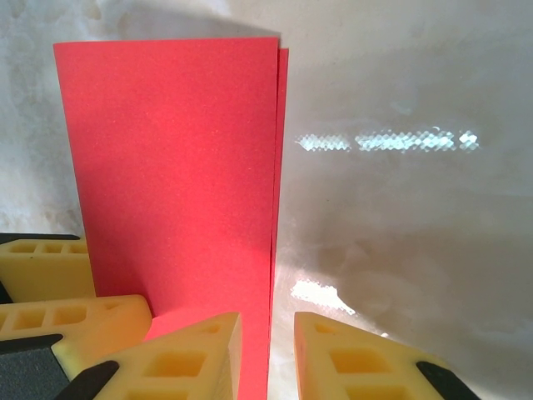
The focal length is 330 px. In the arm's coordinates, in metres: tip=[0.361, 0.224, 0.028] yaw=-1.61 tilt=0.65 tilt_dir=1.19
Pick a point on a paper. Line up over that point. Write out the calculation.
Paper: at (166, 167)
Spot straight below the gripper: (302, 298)
Gap right in the picture ≈ -0.042 m
Gap up in the picture ≈ 0.042 m
Picture right, in the arm's axes = (cos(yaw), sin(yaw)) = (cos(-1.61), sin(-1.61)) = (-0.039, -0.999)
Picture up, in the arm's axes = (-sin(yaw), cos(yaw)) = (0.999, -0.039)
Move = gap right * picture right + gap up * picture up = -0.042 * (-0.039, -0.999) + 0.042 * (0.999, -0.039) = (0.044, 0.040) m
Goal = tip + move = (0.361, 0.224) + (0.044, 0.040) = (0.405, 0.264) m
Length of the move = sqrt(0.044^2 + 0.040^2) = 0.059 m
Already lined up (within 0.02 m)? 0.059 >= 0.02, so no
